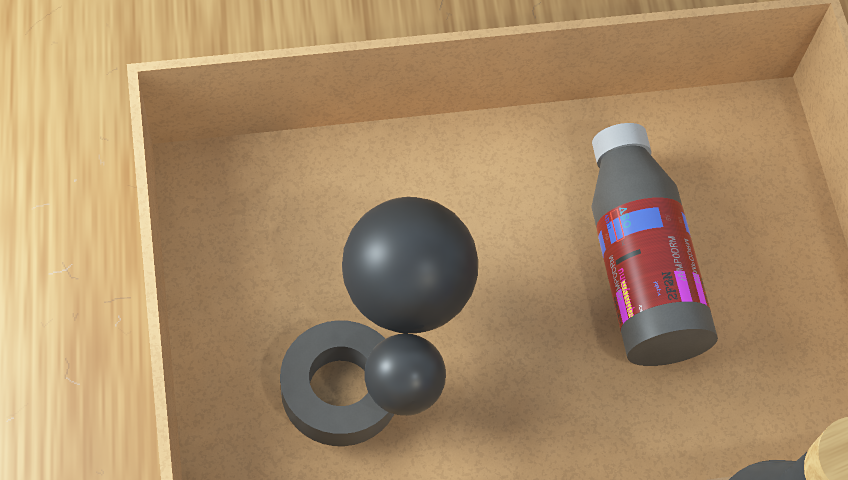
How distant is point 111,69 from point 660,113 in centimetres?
31.3

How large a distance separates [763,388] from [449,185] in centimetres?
20.0

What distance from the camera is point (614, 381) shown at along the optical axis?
2.493ft

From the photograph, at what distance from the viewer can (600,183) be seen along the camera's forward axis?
2.548 ft

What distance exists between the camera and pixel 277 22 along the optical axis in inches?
33.56

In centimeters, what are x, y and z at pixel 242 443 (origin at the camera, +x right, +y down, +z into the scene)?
(-9.1, 10.2, 73.3)

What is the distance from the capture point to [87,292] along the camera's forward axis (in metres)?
0.768

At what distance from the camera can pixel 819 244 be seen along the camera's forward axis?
80.4cm

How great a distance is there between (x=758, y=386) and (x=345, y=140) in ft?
0.853

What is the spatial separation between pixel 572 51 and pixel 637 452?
21.7 centimetres

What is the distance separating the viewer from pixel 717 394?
29.92 inches

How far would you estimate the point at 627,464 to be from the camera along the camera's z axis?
2.427 feet

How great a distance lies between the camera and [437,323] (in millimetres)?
703

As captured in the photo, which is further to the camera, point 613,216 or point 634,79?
point 634,79

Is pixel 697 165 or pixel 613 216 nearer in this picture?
pixel 613 216

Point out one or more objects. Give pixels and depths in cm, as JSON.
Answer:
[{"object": "bottle", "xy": [648, 252], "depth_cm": 74.3}]

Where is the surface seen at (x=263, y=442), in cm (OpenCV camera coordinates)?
(-8.0, 10.1, 73.4)

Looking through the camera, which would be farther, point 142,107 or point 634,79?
point 634,79
